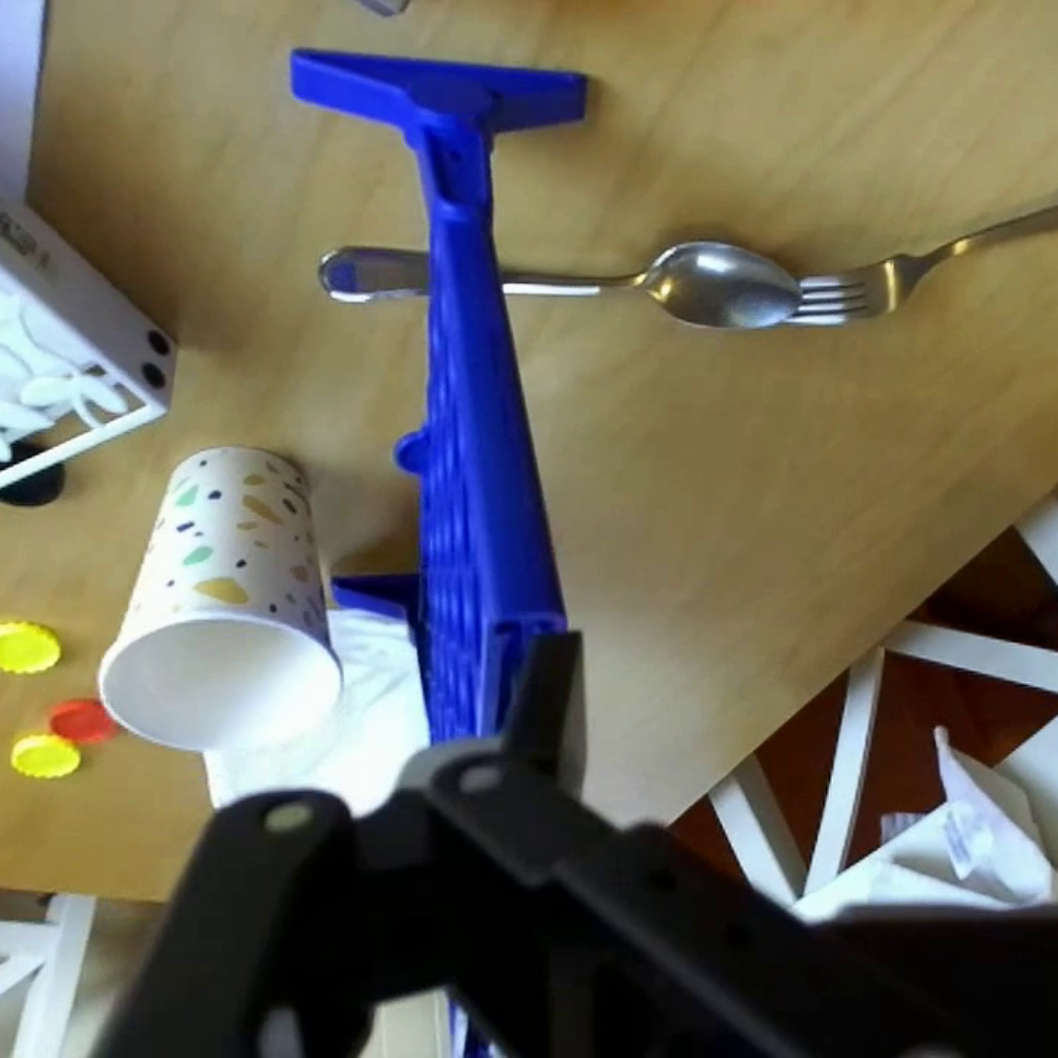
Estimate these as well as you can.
**distance camera the fork seen at (x=848, y=296)
Reply in plain English.**
I'd say 45.9 centimetres.

**How long is the speckled paper cup seen at (x=221, y=673) from one end to the other? Reply in plain English.**
Somewhere around 12.4 centimetres.

**which is nearer, the spoon seen at (x=717, y=284) or the red disc seen at (x=77, y=717)
Reply in plain English.**
Pretty sure it's the spoon.

**The spoon seen at (x=717, y=284) from the speckled paper cup seen at (x=221, y=673), distance? Reply in plain English.**
They're about 27.2 centimetres apart.

